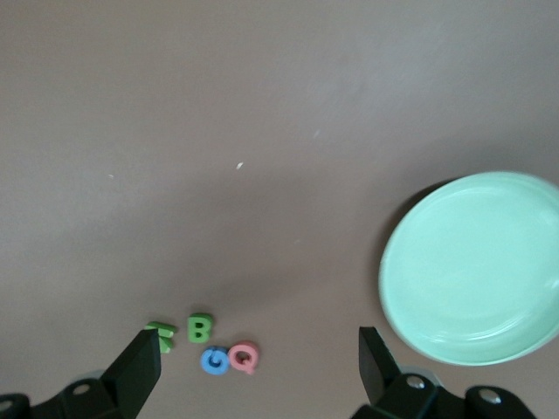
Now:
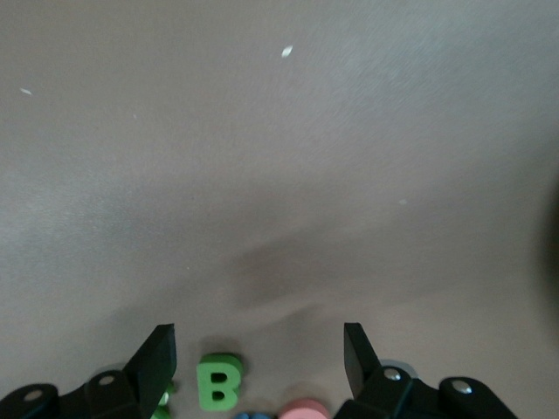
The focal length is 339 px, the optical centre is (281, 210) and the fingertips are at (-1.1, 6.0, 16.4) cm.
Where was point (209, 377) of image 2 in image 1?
[194, 324]
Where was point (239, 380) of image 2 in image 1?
[210, 327]
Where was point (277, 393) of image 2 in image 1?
[231, 336]
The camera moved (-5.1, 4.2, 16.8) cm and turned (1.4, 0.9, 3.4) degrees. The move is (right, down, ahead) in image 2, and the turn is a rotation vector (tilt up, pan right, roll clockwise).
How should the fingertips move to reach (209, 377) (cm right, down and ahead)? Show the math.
Same point in image 1: (194, 324)
Lens distortion: small
Without the rotation = (194, 324) rotated by (-1.4, -0.9, -3.4) degrees = (195, 339)
Disparity in y = 339 - 377 = -38 px
Pixels from centre = 339 - 210 = 129 px
Depth = (focal length * move down - pixels from centre * move ahead) / disparity = (339 * 4.2 - 129 * 16.8) / (-38) = (1423.8 - 2167.2) / (-38) = -743.4 / (-38) = 19.6 cm
Right of the camera = (x - centre x) * depth / focal length = (209 - 281) * 19.6 / 339 = -4.2 cm
Down from the camera = (y - centre y) * depth / focal length = (377 - 210) * 19.6 / 339 = 9.7 cm
Offset = (right, down, depth) - fingertips = (-4.2, 9.7, 19.6) - (-1.1, 6.0, 16.4) = (-3.1, 3.7, 3.2) cm
Between the fingers? no
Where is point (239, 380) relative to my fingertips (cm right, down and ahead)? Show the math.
Same point in image 1: (210, 327)
Lens distortion: small
Without the rotation = (210, 327) rotated by (-1.4, -0.9, -3.4) degrees = (211, 341)
Disparity in y = 341 - 380 = -39 px
Pixels from centre = 341 - 210 = 131 px
Depth = (focal length * move down - pixels from centre * move ahead) / disparity = (339 * 4.2 - 131 * 16.8) / (-39) = (1423.8 - 2200.8) / (-39) = -777 / (-39) = 19.9 cm
Right of the camera = (x - centre x) * depth / focal length = (239 - 281) * 19.9 / 339 = -2.5 cm
Down from the camera = (y - centre y) * depth / focal length = (380 - 210) * 19.9 / 339 = 10.0 cm
Offset = (right, down, depth) - fingertips = (-2.5, 10.0, 19.9) - (-1.1, 6.0, 16.4) = (-1.4, 4.0, 3.5) cm
Between the fingers? no
